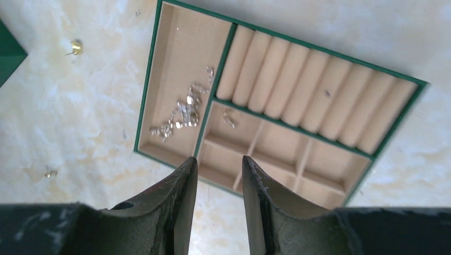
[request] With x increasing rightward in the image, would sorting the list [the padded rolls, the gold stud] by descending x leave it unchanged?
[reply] yes
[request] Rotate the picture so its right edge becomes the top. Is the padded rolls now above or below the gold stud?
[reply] above
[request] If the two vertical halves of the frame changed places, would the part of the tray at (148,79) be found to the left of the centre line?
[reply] no
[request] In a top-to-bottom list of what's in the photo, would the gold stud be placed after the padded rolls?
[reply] no
